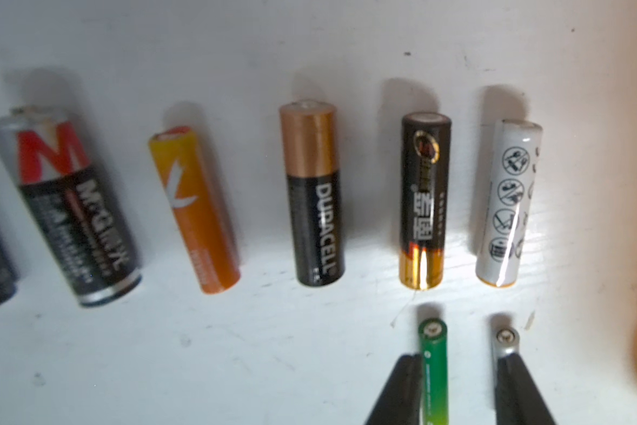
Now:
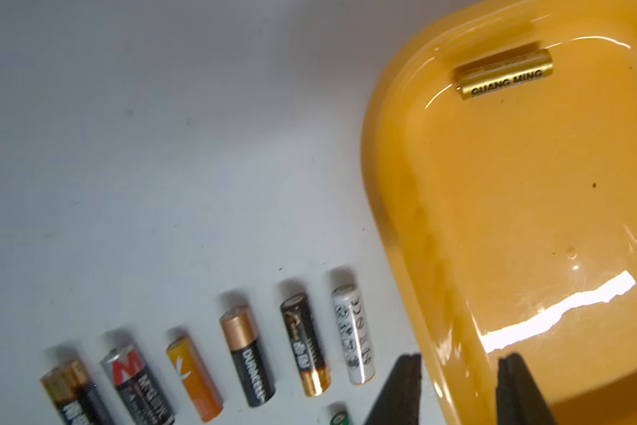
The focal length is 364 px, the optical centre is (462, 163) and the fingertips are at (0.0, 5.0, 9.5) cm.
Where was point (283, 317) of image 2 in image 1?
[406, 141]
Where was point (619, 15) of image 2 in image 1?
out of view
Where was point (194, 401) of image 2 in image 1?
[194, 253]
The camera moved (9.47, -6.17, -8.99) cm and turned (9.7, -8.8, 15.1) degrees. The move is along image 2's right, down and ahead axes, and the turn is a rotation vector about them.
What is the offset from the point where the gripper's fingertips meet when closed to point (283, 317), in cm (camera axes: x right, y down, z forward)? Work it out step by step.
Same point in image 1: (406, 141)
Lens distortion: small
Without the rotation = (406, 141) rotated by (-9.7, 8.8, -15.1) degrees = (466, 210)
Disparity in x = 466 - 283 = 183 px
Pixels from centre = 466 - 462 = 4 px
Depth = (focal length * move right - pixels from centre * move ahead) / disparity = (364 * 9.47 - 4 * (-8.99)) / 183 = (3447.08 - (-35.96)) / 183 = 3483.04 / 183 = 19.0 cm
Right of the camera ~ -9.4 cm
Down from the camera ~ 7.6 cm
From the fingertips = (right, down, depth) - fingertips = (-9.4, 7.6, 19.0) - (0.0, 5.0, 9.5) = (-9.4, 2.6, 9.5) cm
Between the fingers? no
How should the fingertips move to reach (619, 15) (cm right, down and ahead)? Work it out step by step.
Same point in image 1: out of view, so can't triangulate
Estimated depth ~ 18.1 cm
Right of the camera ~ 7.8 cm
Down from the camera ~ -6.9 cm
From the fingertips = (right, down, depth) - fingertips = (7.8, -6.9, 18.1) - (0.0, 5.0, 9.5) = (7.8, -11.9, 8.6) cm
Between the fingers? no
